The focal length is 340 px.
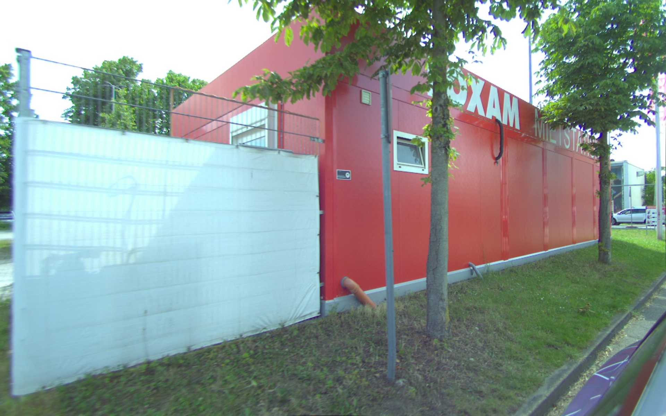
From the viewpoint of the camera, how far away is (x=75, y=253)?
2433mm

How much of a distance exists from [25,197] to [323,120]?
2776mm

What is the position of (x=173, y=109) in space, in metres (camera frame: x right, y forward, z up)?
(-1.31, 2.92, 0.78)

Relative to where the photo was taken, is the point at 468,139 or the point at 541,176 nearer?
the point at 468,139

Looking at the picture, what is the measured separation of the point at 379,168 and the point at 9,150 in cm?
6468

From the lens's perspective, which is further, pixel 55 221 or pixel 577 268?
pixel 577 268

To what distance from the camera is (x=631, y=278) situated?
6669 millimetres

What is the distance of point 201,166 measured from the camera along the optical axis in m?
3.05

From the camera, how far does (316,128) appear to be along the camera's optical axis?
4115 millimetres

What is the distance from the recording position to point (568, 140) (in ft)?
32.1

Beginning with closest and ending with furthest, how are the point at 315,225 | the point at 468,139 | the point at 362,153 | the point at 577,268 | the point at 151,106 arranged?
the point at 151,106 → the point at 315,225 → the point at 362,153 → the point at 468,139 → the point at 577,268

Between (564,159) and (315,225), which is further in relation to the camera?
(564,159)

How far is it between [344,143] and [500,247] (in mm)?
4603

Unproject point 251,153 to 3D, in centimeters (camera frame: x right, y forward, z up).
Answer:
(-76, 340, 48)

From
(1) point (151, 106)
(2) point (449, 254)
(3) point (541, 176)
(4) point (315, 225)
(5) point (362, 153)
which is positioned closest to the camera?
(1) point (151, 106)

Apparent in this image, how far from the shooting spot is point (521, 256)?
7.49 meters

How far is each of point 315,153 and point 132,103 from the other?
6.04 ft

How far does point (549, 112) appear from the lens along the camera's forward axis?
27.3 feet

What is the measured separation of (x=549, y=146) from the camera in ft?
29.0

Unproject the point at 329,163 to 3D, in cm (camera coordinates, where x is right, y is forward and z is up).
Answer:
(1, 401, 46)

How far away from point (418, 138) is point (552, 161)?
7.43m

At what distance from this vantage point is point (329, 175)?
4.00 m

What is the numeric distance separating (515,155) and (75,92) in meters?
7.73
